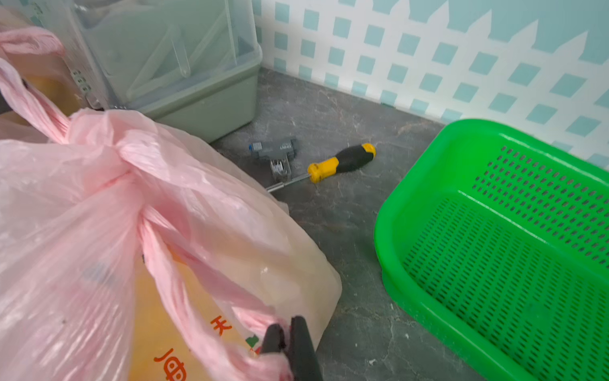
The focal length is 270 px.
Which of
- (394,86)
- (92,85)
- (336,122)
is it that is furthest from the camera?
(394,86)

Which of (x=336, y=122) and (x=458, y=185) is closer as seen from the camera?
(x=458, y=185)

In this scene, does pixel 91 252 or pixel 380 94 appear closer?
pixel 91 252

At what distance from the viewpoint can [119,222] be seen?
0.095m

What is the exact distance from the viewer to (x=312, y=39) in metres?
0.544

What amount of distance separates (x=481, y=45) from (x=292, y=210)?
39.4 centimetres

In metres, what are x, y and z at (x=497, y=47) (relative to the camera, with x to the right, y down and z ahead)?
(0.303, -0.210, 0.454)

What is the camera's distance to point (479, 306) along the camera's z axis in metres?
0.327

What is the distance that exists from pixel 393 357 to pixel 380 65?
0.459 meters

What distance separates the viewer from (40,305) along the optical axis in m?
0.080

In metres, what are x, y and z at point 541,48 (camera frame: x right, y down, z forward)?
(0.354, -0.198, 0.437)

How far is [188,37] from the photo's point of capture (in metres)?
0.305

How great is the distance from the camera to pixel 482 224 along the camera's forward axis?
15.29 inches

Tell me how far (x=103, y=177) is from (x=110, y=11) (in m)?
0.235

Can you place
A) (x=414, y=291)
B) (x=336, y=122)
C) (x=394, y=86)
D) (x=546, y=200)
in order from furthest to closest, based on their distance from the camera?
1. (x=394, y=86)
2. (x=336, y=122)
3. (x=546, y=200)
4. (x=414, y=291)

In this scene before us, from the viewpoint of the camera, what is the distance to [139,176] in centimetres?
11.2

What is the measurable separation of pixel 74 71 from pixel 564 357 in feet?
2.102

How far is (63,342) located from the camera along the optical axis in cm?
8.0

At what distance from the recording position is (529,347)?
30.5cm

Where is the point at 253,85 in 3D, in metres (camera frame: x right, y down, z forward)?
(-0.078, -0.149, 0.406)

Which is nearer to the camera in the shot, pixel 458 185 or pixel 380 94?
pixel 458 185

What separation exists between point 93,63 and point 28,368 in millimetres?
289

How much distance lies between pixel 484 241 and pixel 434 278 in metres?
0.095
